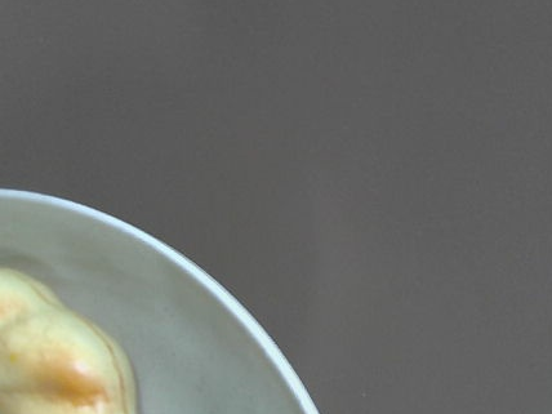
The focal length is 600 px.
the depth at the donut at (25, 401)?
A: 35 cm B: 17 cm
B
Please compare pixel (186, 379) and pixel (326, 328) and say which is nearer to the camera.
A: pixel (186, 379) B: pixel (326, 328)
A
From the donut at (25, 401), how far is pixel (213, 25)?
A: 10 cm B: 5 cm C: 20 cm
C
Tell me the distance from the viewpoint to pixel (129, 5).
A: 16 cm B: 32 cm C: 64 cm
B
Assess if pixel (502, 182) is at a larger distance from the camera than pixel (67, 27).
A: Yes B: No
B
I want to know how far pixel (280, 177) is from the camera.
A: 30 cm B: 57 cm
A
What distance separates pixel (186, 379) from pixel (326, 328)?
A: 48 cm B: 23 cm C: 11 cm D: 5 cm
C
